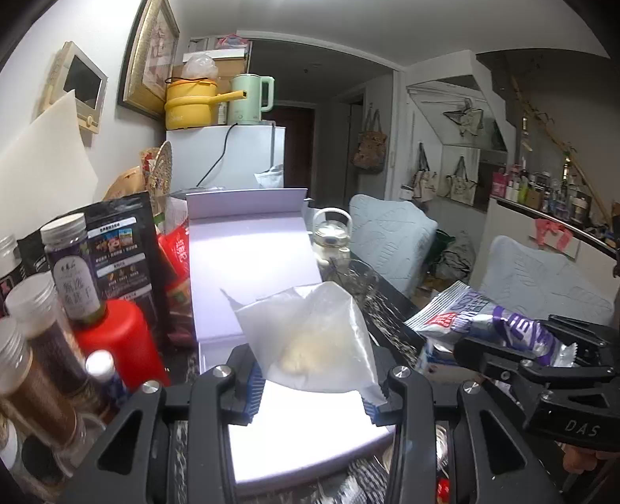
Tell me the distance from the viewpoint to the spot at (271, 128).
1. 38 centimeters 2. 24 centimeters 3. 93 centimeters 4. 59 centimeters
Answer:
3. 93 centimeters
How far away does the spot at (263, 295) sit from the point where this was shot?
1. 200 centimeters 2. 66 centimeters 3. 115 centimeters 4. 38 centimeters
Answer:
4. 38 centimeters
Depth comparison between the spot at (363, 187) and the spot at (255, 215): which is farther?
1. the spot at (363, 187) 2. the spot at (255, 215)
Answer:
1. the spot at (363, 187)
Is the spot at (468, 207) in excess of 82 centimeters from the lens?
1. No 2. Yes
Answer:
2. Yes
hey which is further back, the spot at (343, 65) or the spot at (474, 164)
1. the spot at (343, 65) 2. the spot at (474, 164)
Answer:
2. the spot at (474, 164)
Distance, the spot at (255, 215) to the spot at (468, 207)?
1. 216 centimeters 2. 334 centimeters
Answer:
1. 216 centimeters
